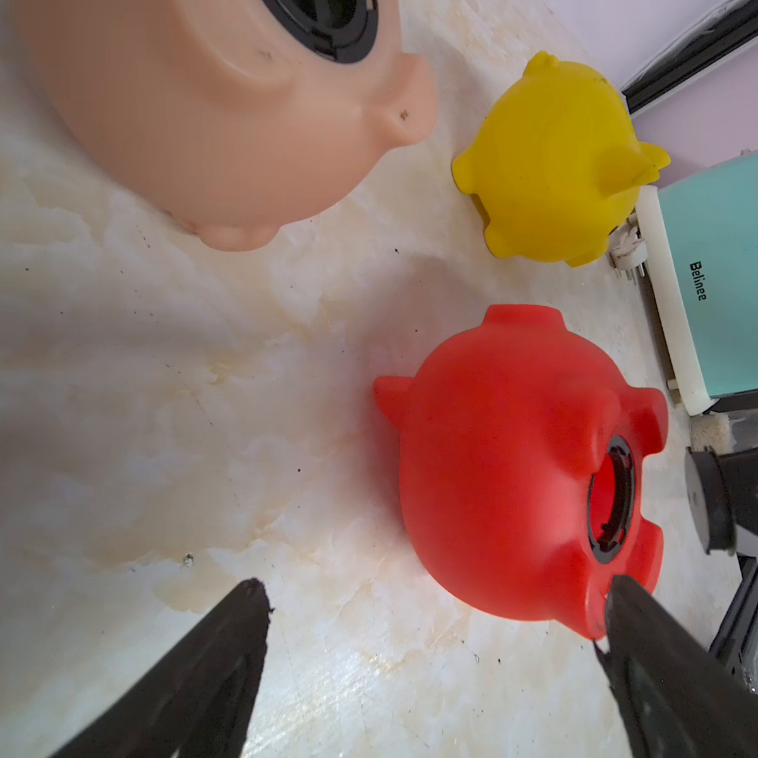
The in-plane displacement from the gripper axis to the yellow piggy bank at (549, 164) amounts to 7 centimetres to the right and 7 centimetres up.
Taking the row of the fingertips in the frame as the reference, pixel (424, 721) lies below it.
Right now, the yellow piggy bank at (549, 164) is 23 centimetres from the gripper tips.
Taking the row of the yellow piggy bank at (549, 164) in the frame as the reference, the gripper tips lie below it.
